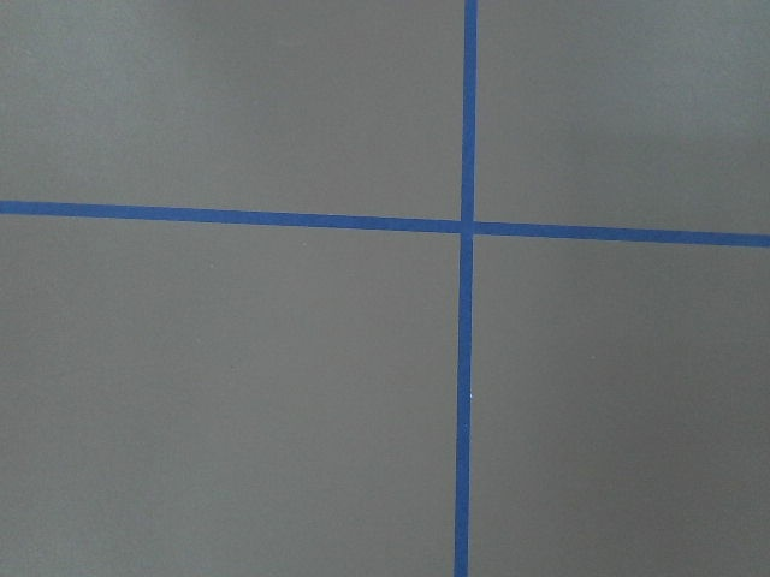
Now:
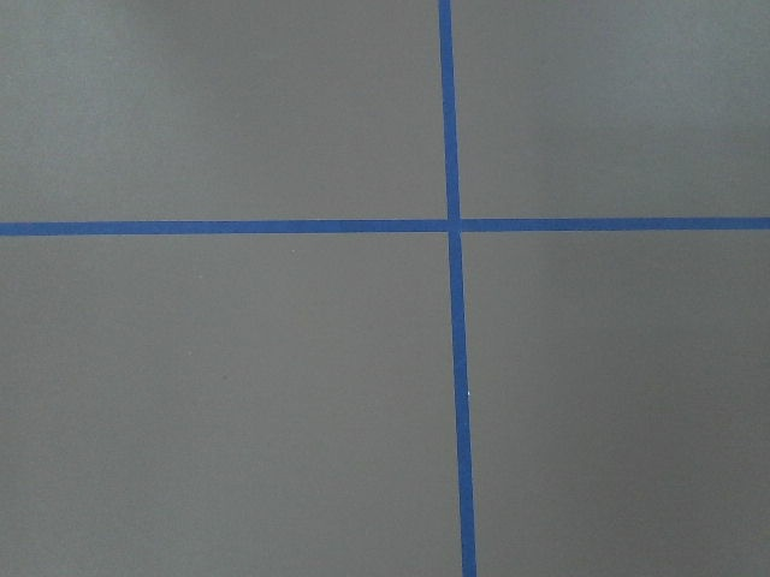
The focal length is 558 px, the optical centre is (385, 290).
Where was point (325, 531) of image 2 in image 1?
[322, 522]
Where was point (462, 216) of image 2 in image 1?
[476, 219]
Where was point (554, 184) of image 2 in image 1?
[570, 190]
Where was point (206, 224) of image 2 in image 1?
[219, 212]
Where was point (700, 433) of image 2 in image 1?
[699, 448]
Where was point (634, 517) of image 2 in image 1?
[626, 526]
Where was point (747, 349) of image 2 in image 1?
[753, 367]
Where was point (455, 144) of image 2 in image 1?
[473, 145]
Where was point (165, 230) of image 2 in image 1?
[178, 216]
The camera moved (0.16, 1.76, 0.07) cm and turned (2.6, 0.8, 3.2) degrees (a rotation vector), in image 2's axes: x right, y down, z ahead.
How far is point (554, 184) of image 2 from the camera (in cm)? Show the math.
Same point in image 1: (570, 190)
Lens distortion: small
Corrected for the turn = (570, 190) rotated by (-2.6, -0.8, -3.2) degrees = (555, 207)
Parallax in y = 207 - 184 = 23 px
Pixels from centre = 207 - 290 = -83 px
Depth = (focal length * move down - pixels from centre * move ahead) / parallax = (558 * 1.76 - (-83) * 0.07) / 23 = (982.08 - (-5.81)) / 23 = 987.89 / 23 = 43.0 cm
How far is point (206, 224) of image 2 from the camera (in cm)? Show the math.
Same point in image 1: (219, 212)
Lens distortion: small
Corrected for the turn = (219, 212) rotated by (-2.6, -0.8, -3.2) degrees = (208, 247)
Parallax in y = 247 - 224 = 23 px
Pixels from centre = 247 - 290 = -43 px
Depth = (focal length * move down - pixels from centre * move ahead) / parallax = (558 * 1.76 - (-43) * 0.07) / 23 = (982.08 - (-3.01)) / 23 = 985.09 / 23 = 42.8 cm
